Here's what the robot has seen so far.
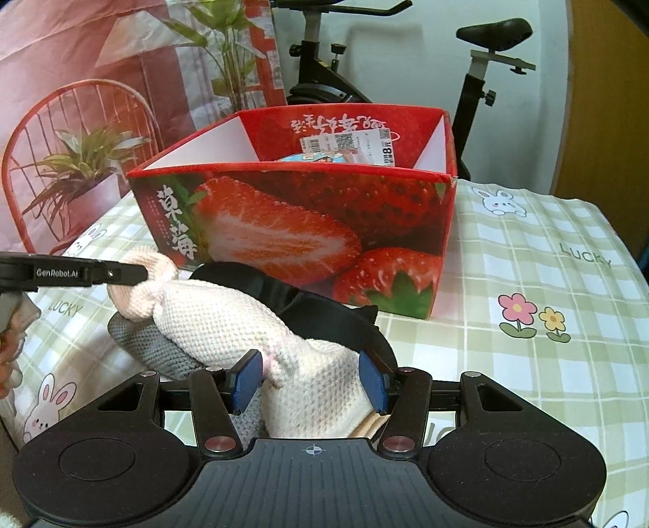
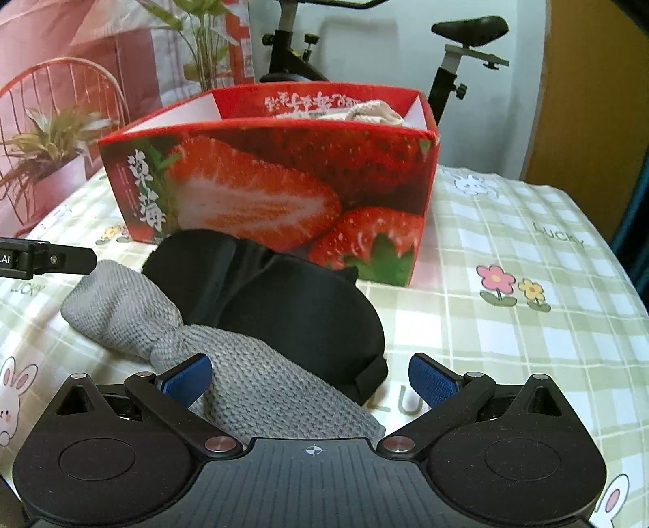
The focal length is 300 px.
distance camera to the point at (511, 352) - 0.187 m
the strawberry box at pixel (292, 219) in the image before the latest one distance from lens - 0.220 m
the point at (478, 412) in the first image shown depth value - 0.061 m
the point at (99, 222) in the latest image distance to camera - 0.353 m
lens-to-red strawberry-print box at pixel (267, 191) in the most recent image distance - 0.213 m
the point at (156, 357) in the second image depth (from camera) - 0.166 m
